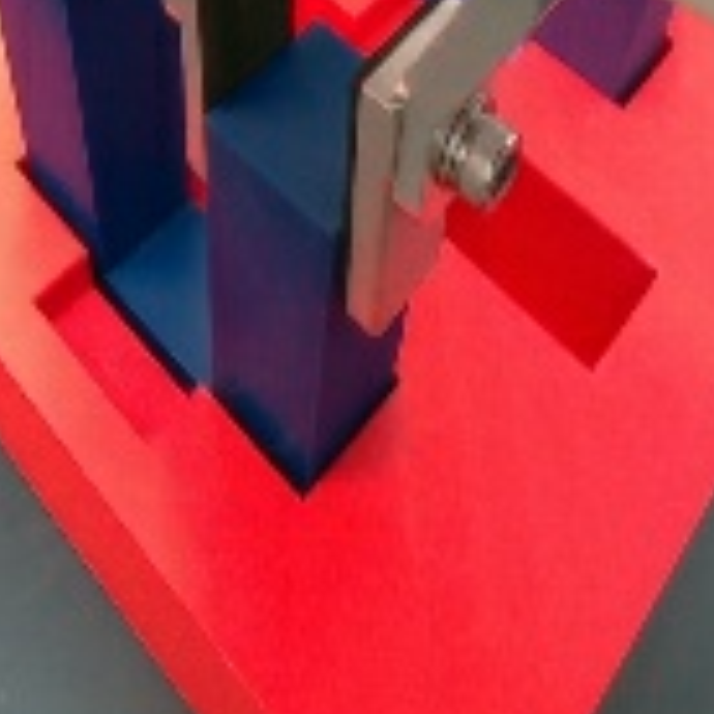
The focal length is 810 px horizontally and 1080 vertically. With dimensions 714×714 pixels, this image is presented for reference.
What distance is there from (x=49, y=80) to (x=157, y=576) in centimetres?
8.6

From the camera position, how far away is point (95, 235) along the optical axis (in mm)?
196

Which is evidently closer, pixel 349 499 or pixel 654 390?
pixel 349 499

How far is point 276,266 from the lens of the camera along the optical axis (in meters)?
0.14

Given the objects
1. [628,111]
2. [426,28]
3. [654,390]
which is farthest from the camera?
[628,111]

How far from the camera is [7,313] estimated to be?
0.594 ft

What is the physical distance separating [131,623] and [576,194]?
0.14m

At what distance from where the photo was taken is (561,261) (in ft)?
0.77

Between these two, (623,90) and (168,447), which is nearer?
(168,447)

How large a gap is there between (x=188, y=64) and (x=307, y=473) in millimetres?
68

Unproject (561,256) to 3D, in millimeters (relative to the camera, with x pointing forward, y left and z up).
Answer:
(234, -57, 21)

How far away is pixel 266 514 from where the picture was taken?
16.9 centimetres

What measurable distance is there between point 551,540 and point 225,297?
0.08 metres

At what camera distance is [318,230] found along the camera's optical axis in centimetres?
13.0

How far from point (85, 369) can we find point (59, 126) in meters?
0.04

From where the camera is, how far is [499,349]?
7.76 inches

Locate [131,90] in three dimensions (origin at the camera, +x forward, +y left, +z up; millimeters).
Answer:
(181, 52, 46)

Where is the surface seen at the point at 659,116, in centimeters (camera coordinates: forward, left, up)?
(24.3, -8.6, 5.2)

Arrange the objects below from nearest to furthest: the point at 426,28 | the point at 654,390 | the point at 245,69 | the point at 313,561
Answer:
the point at 426,28 < the point at 245,69 < the point at 313,561 < the point at 654,390

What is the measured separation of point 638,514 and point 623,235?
6.2cm

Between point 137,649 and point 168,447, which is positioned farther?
point 137,649

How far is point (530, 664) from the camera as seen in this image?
16.3cm

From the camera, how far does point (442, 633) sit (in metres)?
0.16
